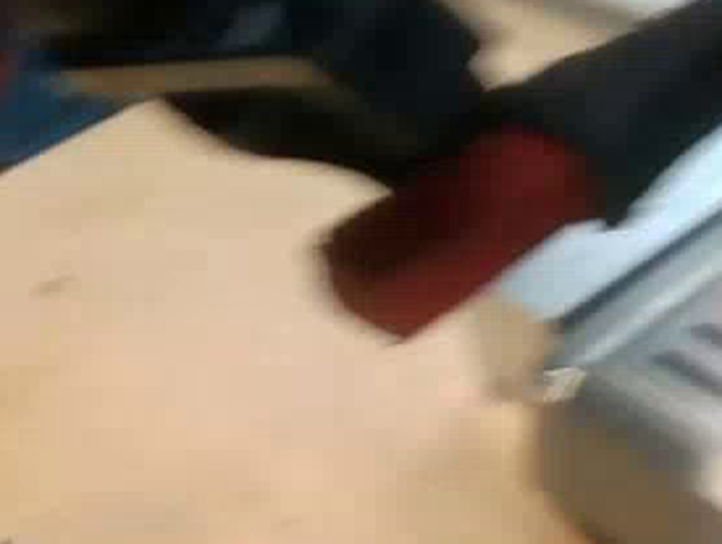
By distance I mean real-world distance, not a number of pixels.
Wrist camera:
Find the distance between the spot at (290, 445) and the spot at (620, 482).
roughly 5.6 inches
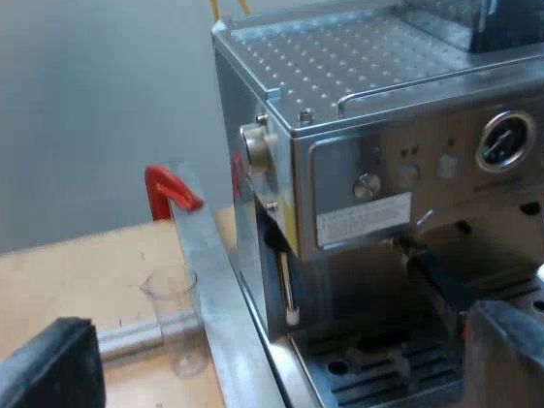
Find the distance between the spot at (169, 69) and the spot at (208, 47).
roughly 3.9 inches
